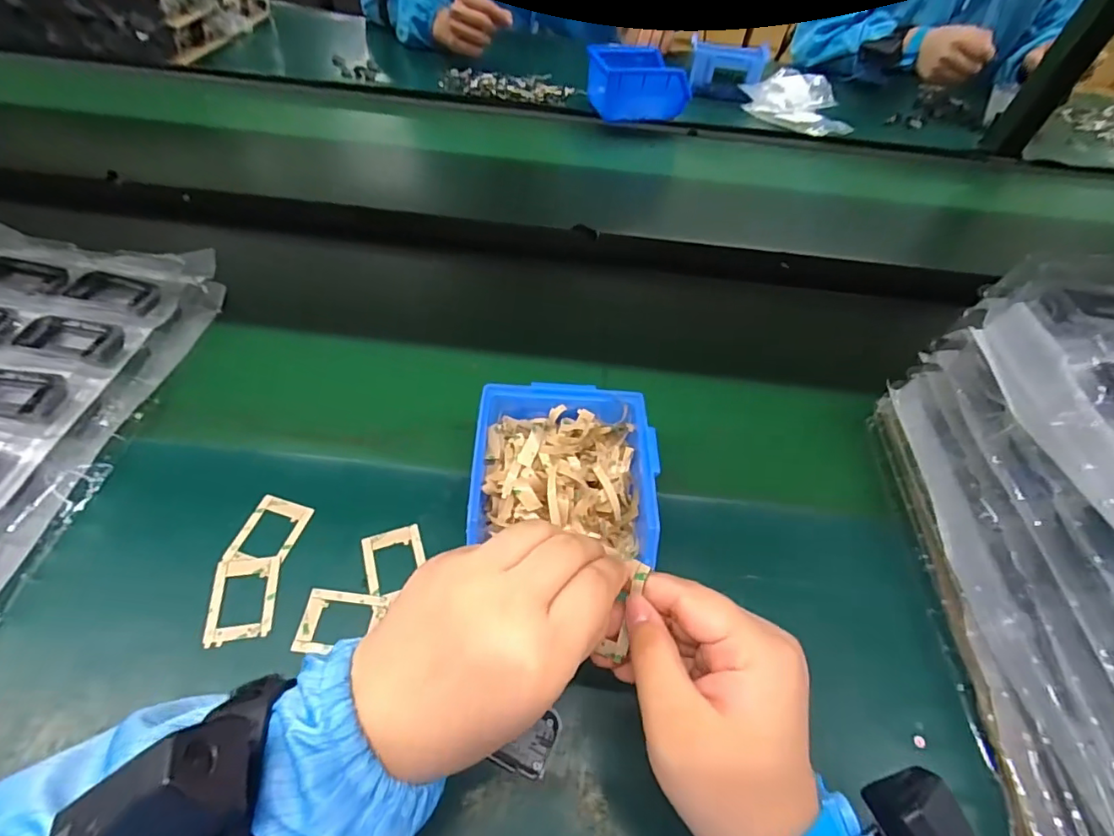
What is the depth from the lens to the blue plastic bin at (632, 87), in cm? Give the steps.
Edges: (586, 85), (690, 85)
Real span across the view ~ 15.6 cm
Span in pixels = 690 - 586 = 104 px
Focal length ~ 530 px
Distance = focal length * real span / span in pixels = 530 * 15.6 / 104 = 79.5 cm
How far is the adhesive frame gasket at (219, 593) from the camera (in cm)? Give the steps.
Edges: (276, 556), (203, 648)
Real span across the view ~ 7.7 cm
Span in pixels = sqrt((276 - 203)**2 + (648 - 556)**2) = 117 px
Distance = focal length * real span / span in pixels = 530 * 7.7 / 117 = 34.9 cm
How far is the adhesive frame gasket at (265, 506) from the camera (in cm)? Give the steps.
Edges: (272, 495), (225, 560)
Real span across the view ~ 5.7 cm
Span in pixels = sqrt((272 - 225)**2 + (560 - 495)**2) = 80 px
Distance = focal length * real span / span in pixels = 530 * 5.7 / 80 = 37.8 cm
